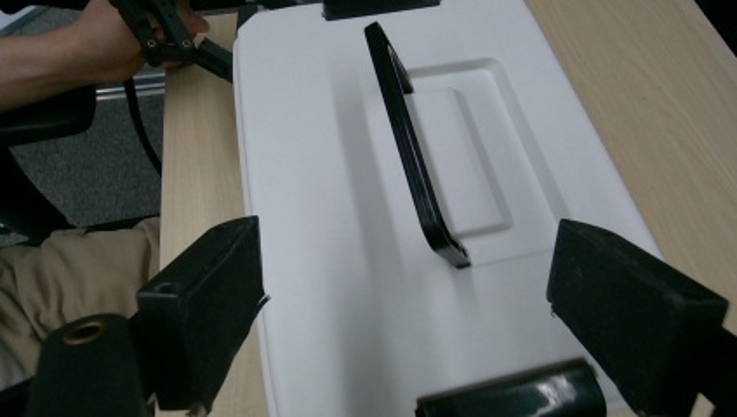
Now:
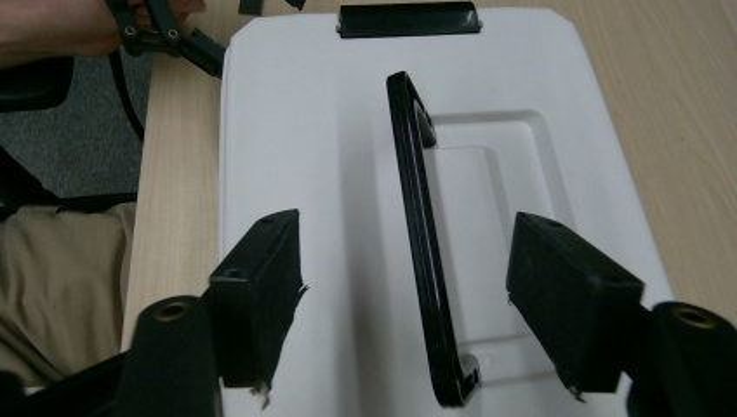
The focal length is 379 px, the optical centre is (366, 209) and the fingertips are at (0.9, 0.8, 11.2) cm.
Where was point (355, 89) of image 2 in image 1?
[342, 59]
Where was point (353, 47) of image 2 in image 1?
[337, 27]
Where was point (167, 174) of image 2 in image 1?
[186, 176]
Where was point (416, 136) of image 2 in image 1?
[396, 81]
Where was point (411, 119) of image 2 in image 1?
[388, 62]
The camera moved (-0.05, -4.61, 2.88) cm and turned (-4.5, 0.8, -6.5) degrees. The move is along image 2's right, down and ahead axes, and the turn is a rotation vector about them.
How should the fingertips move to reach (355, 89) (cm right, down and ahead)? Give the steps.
Match in image 1: (342, 59)
Lens distortion: small
Corrected for the turn = (342, 59) rotated by (4.5, -0.8, 6.5) degrees = (355, 21)
Shift in y = 21 − 89 = -68 px
Pixels from centre = 21 − 209 = -188 px
Depth = (focal length × move down − pixels from centre × move ahead) / shift = (379 × (-4.61) − (-188) × 2.88) / (-68) = (-1747.19 − (-541.44)) / (-68) = -1205.75 / (-68) = 17.7 cm
Right of the camera = (x − centre x) × depth / focal length = (355 − 366) × 17.7 / 379 = -0.5 cm
Down from the camera = (y − centre y) × depth / focal length = (89 − 209) × 17.7 / 379 = -5.6 cm
From the fingertips = (right, down, depth) − fingertips = (-0.5, -5.6, 17.7) − (0.9, 0.8, 11.2) = (-1.4, -6.4, 6.5) cm
Between the fingers? no
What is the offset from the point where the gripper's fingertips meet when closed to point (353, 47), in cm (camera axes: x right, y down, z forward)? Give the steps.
Match in image 1: (337, 27)
Lens distortion: small
Corrected for the turn = (337, 27) rotated by (4.5, -0.8, 6.5) degrees = (354, -14)
Shift in y = -14 − 47 = -61 px
Pixels from centre = -14 − 209 = -223 px
Depth = (focal length × move down − pixels from centre × move ahead) / shift = (379 × (-4.61) − (-223) × 2.88) / (-61) = (-1747.19 − (-642.24)) / (-61) = -1104.95 / (-61) = 18.1 cm
Right of the camera = (x − centre x) × depth / focal length = (353 − 366) × 18.1 / 379 = -0.6 cm
Down from the camera = (y − centre y) × depth / focal length = (47 − 209) × 18.1 / 379 = -7.7 cm
From the fingertips = (right, down, depth) − fingertips = (-0.6, -7.7, 18.1) − (0.9, 0.8, 11.2) = (-1.5, -8.5, 6.9) cm
Between the fingers? no
